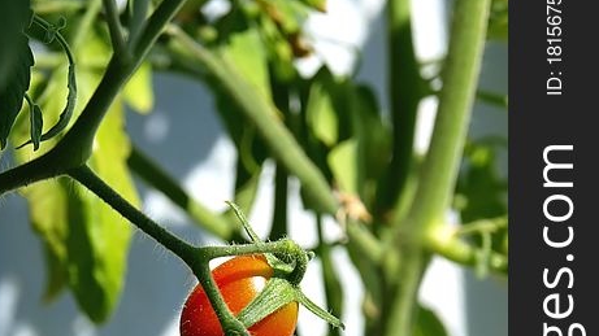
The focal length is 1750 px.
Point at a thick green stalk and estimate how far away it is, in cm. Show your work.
Pixel: (273, 135)
Edges: (172, 26), (377, 257)
Size in pixels = sqrt((377 - 172)**2 + (257 - 26)**2) = 309 px
Physical size ~ 8.3 cm
Distance = focal length * physical size / size in pixels = 1750 * 8.3 / 309 = 47.0 cm
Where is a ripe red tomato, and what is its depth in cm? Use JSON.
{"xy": [237, 299], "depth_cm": 35.0}
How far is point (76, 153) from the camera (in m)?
0.327
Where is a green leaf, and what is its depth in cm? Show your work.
Pixel: (82, 212)
Edges: (87, 315), (92, 40)
Size in pixels = sqrt((92 - 87)**2 + (315 - 40)**2) = 275 px
Physical size ~ 7.3 cm
Distance = focal length * physical size / size in pixels = 1750 * 7.3 / 275 = 46.5 cm
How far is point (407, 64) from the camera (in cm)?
51.5
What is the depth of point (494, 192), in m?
0.587
